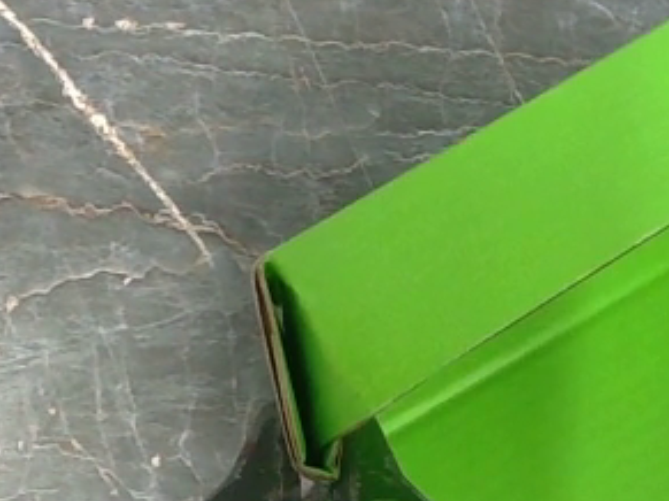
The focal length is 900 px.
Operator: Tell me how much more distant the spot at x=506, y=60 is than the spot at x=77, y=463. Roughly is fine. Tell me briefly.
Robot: About 1 in.
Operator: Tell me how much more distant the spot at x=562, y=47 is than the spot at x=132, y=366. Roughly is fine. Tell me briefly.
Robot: About 1 in.
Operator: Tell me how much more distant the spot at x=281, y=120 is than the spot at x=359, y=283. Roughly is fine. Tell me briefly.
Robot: About 3 in.
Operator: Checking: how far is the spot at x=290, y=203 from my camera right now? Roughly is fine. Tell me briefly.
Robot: I'd estimate 7 in.
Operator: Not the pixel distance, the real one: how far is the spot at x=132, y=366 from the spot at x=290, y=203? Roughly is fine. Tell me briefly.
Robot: 2 in or so.
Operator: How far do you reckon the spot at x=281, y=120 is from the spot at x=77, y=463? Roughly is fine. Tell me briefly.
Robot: Around 3 in.
